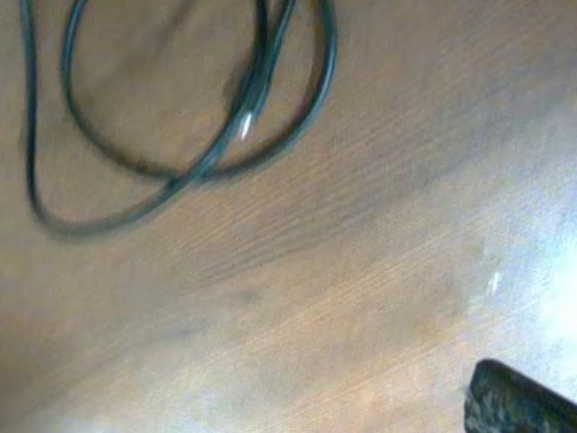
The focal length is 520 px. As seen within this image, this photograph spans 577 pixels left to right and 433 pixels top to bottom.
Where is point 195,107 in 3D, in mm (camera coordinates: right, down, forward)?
(-50, -58, 272)

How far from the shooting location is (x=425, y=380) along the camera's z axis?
0.980ft

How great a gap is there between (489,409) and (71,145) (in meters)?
0.263

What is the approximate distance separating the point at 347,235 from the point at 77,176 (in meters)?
0.158

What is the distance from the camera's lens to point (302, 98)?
26.4cm

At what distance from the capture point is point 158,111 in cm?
27.6

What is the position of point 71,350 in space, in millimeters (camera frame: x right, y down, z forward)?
(-142, 88, 331)

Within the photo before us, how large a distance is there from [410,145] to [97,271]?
195 millimetres

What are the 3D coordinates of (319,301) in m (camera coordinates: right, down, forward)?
(0.016, 0.047, 0.294)

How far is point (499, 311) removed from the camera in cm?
28.1

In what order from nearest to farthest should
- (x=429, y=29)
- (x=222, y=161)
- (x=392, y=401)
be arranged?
1. (x=429, y=29)
2. (x=222, y=161)
3. (x=392, y=401)

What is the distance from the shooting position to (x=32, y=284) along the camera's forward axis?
12.66 inches

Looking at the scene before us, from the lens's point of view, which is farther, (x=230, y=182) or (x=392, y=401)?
(x=392, y=401)

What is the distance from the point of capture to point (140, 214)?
0.970 ft

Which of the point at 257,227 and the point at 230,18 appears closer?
the point at 230,18

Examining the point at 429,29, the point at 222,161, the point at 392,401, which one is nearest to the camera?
the point at 429,29

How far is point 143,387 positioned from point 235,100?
0.629 feet

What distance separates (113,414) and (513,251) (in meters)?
0.263

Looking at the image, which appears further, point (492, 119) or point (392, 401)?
point (392, 401)

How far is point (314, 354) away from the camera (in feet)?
1.000

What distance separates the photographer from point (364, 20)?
0.816ft

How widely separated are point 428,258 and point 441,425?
9.9 centimetres

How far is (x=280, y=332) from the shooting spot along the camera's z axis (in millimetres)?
304
